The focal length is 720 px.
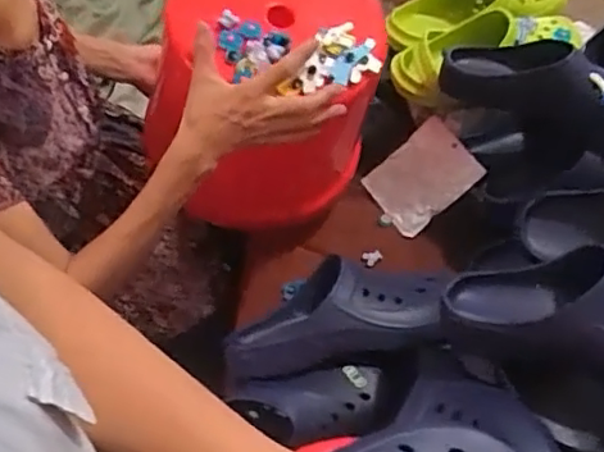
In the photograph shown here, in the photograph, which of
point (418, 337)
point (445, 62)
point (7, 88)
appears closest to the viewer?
point (7, 88)

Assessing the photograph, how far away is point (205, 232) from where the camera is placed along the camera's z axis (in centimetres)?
104.8

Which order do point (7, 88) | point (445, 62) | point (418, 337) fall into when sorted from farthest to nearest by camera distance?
point (445, 62) → point (418, 337) → point (7, 88)

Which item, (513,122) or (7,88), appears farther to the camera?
(513,122)

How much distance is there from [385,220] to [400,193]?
0.148 ft

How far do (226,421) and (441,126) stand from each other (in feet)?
2.220

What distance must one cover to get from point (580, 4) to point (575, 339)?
876 millimetres

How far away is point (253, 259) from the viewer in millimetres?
1036

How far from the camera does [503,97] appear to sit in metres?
0.905

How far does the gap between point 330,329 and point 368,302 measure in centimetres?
5.7

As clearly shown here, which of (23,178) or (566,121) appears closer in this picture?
(23,178)

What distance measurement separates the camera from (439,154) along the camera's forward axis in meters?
1.019

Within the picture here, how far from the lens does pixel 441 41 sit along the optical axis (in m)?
1.027

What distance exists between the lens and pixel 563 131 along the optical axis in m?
0.923

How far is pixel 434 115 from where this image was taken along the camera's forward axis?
1045 mm

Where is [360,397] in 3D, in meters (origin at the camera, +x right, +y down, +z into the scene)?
(0.068, 0.199, 0.842)

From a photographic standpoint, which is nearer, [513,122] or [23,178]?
[23,178]

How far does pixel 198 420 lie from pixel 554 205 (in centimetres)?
52.7

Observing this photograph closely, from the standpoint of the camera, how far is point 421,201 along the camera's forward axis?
1035mm

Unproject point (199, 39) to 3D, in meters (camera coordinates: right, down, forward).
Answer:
(-0.106, -0.193, 0.733)

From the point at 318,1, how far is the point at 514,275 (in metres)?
0.419

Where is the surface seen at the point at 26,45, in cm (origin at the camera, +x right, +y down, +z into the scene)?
(-30.0, -19.6, 76.4)

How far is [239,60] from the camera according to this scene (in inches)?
29.34
